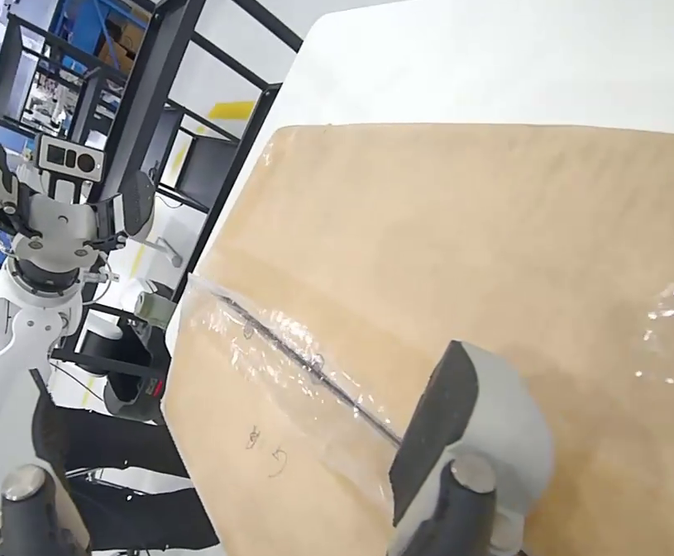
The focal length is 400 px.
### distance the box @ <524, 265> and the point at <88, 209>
0.340 m

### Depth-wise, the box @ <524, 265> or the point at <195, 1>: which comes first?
the box @ <524, 265>

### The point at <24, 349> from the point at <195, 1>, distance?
0.605 m

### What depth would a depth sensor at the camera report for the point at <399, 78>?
0.480 m

